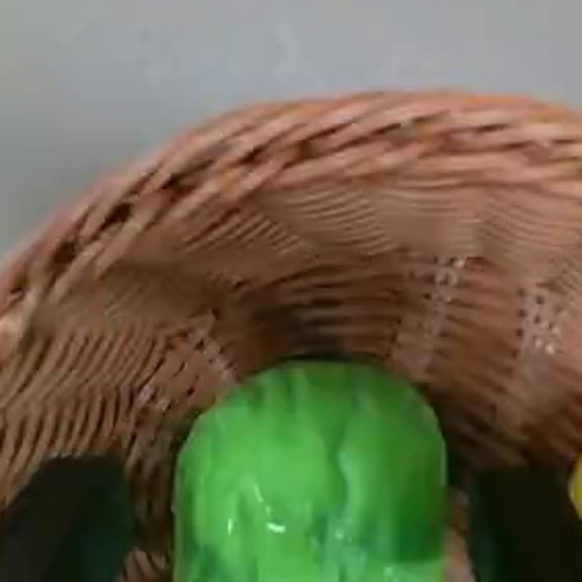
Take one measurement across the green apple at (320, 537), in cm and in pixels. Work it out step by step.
Physical size ≈ 5.6 cm
Opposite edges: (173, 537), (443, 537)
Apparent size = 443 - 173 = 270 px
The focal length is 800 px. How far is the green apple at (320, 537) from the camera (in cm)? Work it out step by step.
Distance from the camera = focal length · physical size / apparent size = 800 · 5.6 / 270 = 16.6 cm
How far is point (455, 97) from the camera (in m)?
0.156
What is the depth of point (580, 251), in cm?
18.5
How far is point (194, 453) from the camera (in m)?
0.171
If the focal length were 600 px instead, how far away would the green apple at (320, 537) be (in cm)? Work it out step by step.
Distance from the camera = focal length · physical size / apparent size = 600 · 5.6 / 270 = 12.4 cm
